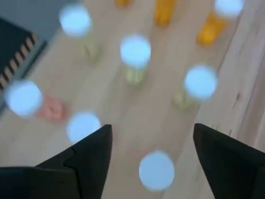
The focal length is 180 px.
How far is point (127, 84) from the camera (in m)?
0.209
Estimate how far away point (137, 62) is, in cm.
15.0
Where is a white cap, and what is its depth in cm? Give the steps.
Location: (157, 169)
Edge pixels: (138, 170), (174, 170)
Apparent span = 174 - 138 = 36 px
Actual span: about 2.6 cm
Distance from the camera = focal length * actual span / apparent span = 180 * 2.6 / 36 = 13.0 cm
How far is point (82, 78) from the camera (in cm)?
20.9
